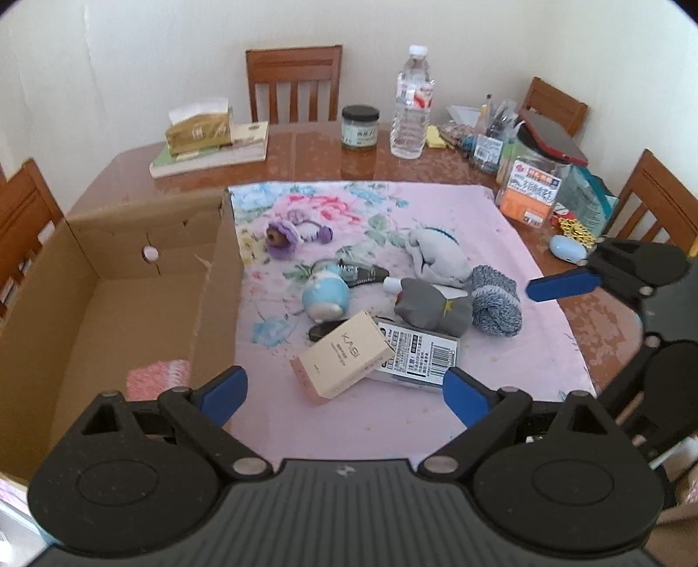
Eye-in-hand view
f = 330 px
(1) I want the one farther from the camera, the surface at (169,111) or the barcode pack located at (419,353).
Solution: The surface at (169,111).
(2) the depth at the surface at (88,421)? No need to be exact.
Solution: 6 cm.
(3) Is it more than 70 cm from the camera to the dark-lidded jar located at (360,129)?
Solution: No.
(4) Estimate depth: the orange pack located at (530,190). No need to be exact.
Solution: 40 cm.
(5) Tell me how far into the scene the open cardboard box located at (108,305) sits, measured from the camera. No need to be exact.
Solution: 32 cm.
